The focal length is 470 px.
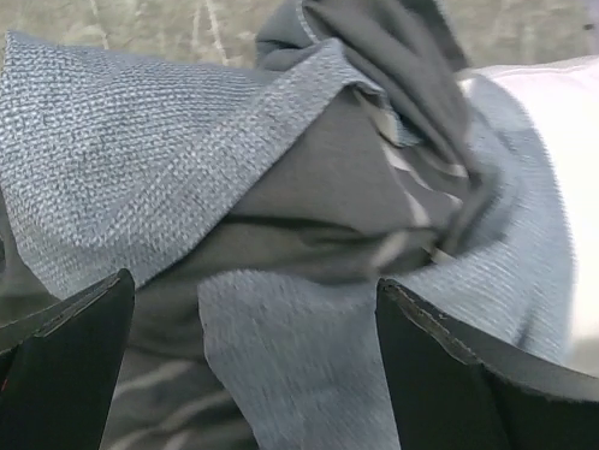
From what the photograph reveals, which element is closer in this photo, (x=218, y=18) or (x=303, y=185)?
(x=303, y=185)

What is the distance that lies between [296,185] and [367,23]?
0.098m

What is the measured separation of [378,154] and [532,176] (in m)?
0.111

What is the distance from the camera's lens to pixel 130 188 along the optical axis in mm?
160

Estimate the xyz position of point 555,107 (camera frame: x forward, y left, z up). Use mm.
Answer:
(314, -166, 76)

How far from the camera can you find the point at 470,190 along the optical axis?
22.3 cm

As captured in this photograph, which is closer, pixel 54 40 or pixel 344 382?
pixel 344 382

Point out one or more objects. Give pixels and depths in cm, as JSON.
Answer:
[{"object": "folded pillowcase", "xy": [286, 205], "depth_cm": 17.8}]

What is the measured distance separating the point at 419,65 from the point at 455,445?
18.3 cm

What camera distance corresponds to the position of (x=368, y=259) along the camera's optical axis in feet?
0.620

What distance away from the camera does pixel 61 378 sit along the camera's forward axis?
0.097 metres

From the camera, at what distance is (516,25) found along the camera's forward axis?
1.994 ft

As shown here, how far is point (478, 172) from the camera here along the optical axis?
22.5 centimetres

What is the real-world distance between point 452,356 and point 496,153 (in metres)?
0.183

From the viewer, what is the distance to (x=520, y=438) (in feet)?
0.210

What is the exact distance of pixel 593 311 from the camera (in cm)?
27.2

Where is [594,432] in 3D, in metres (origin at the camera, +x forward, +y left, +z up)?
(0.050, -0.031, -0.022)

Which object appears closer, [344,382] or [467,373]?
[467,373]
